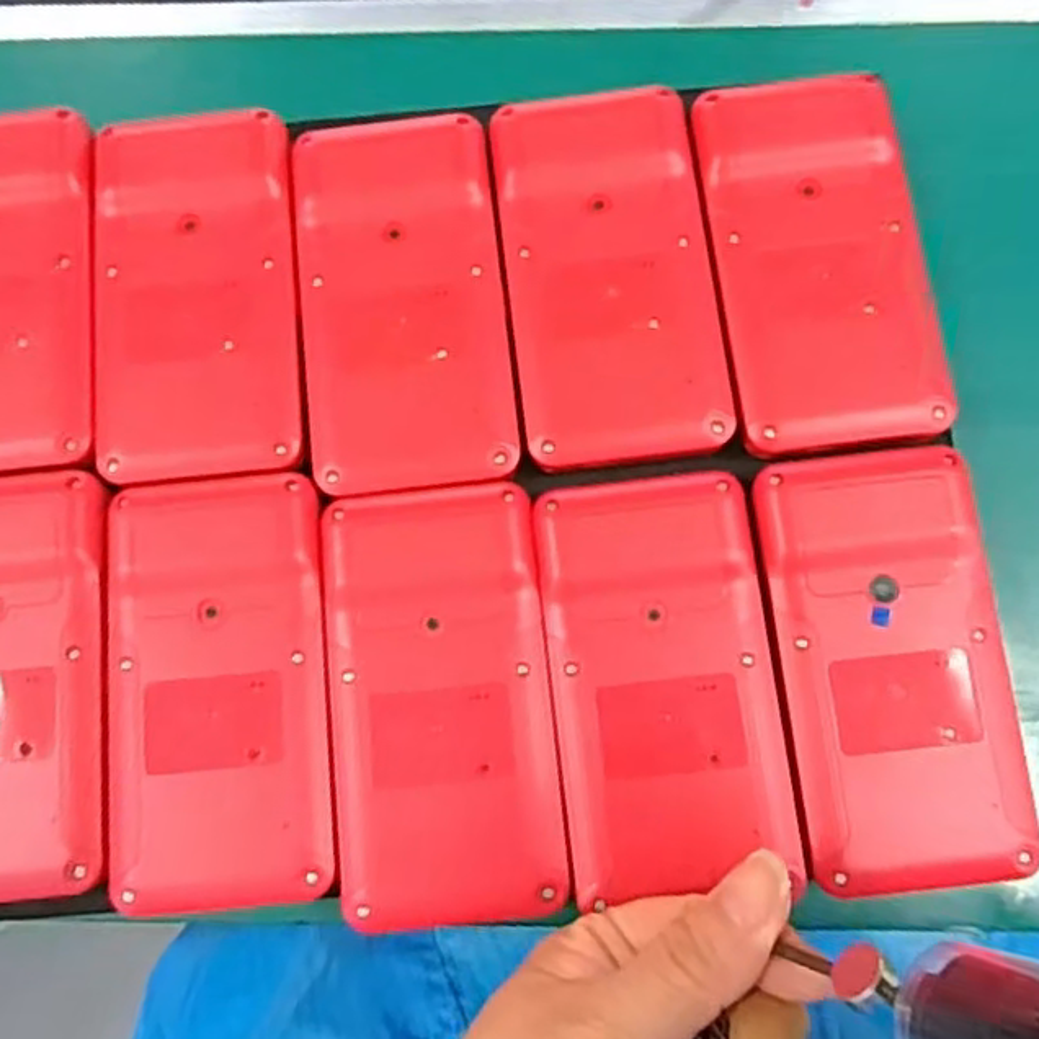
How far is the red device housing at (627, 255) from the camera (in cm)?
30.1
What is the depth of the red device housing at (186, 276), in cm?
30.7
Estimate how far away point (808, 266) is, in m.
0.29
